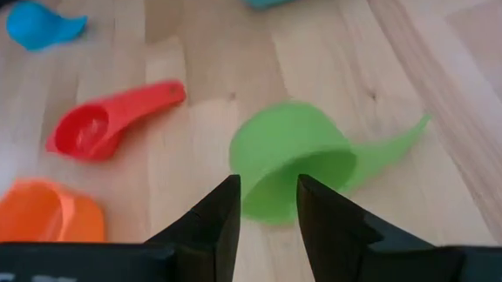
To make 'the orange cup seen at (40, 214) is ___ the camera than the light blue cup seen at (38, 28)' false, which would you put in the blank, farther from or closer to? farther from
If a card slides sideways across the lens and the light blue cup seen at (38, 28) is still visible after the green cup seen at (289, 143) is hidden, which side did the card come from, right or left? right
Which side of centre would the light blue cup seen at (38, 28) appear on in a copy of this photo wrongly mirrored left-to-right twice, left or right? left
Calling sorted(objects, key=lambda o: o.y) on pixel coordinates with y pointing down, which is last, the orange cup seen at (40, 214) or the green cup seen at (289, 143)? the orange cup
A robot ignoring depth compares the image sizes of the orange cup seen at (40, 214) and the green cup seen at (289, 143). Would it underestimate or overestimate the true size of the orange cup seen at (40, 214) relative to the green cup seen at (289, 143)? underestimate
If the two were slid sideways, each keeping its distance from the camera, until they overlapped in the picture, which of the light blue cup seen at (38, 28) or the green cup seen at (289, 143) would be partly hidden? the light blue cup
